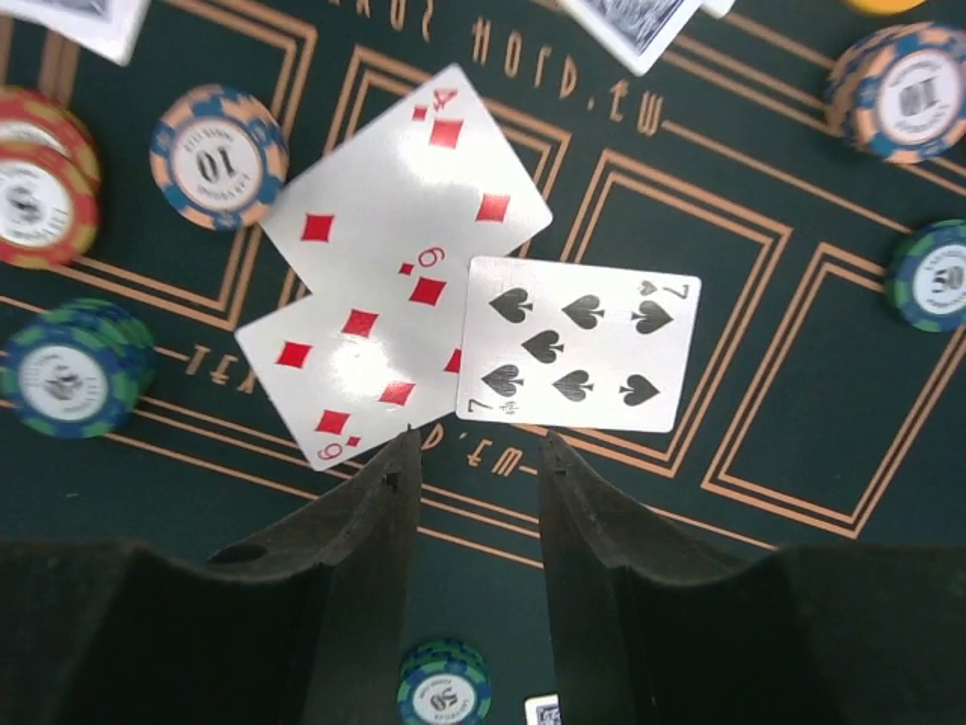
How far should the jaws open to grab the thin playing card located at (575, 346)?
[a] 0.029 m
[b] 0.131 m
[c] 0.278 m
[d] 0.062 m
d
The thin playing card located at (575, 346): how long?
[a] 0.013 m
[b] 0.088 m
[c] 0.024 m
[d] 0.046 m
b
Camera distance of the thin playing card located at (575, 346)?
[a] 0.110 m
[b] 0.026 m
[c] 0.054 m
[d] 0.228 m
d
